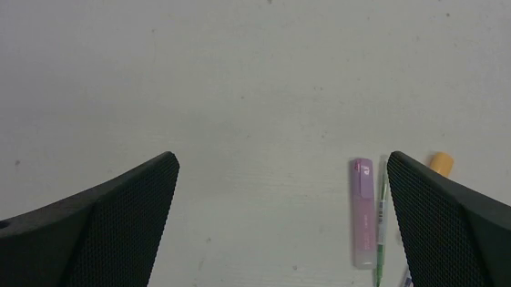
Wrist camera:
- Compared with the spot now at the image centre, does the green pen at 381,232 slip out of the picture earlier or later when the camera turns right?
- Later
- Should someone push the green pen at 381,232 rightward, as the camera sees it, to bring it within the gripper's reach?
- No
